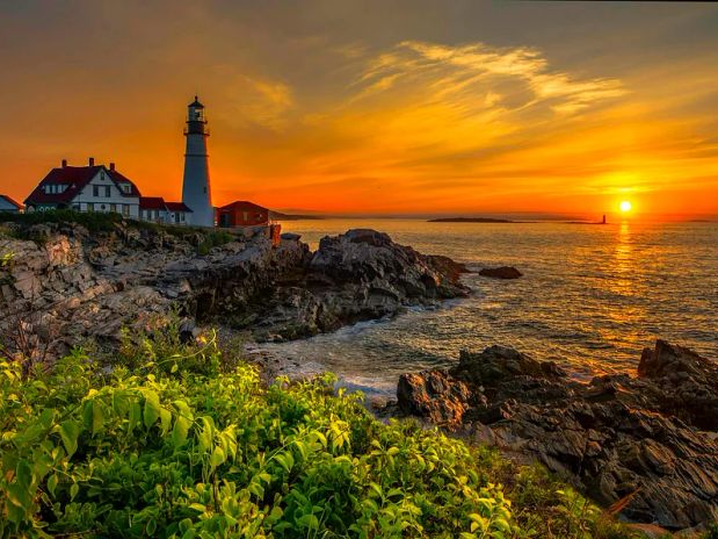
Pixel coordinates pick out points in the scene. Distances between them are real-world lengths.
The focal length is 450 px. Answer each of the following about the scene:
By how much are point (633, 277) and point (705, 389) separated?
49545 mm

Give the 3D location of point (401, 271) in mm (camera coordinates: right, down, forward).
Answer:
(4200, 177, 45145)

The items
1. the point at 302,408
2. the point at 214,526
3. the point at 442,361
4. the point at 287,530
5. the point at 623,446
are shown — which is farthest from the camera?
the point at 442,361

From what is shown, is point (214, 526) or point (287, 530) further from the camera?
point (287, 530)

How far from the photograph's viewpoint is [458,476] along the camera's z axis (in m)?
4.74

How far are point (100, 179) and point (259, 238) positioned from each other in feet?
72.1

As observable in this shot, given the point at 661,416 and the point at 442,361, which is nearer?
the point at 661,416

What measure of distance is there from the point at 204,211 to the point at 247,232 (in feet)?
35.5

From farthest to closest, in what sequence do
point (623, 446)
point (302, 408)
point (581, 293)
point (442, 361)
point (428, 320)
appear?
point (581, 293)
point (428, 320)
point (442, 361)
point (623, 446)
point (302, 408)

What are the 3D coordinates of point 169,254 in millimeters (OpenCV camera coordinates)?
(-18153, -1385, 42798)

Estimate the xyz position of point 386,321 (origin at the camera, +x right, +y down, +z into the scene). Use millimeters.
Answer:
(2122, 4009, 35334)

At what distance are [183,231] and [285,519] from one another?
51338 millimetres

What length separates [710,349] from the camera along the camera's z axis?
28.4 meters

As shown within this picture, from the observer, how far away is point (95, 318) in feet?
84.0

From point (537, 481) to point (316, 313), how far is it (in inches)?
1025

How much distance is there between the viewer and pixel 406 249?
5273 cm

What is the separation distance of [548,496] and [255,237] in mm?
50842

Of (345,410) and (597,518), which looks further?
(597,518)

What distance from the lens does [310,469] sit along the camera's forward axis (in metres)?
3.91

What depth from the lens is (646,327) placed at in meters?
35.0

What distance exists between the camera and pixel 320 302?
3509 cm

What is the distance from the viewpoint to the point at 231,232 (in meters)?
58.3

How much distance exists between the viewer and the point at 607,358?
27301 mm
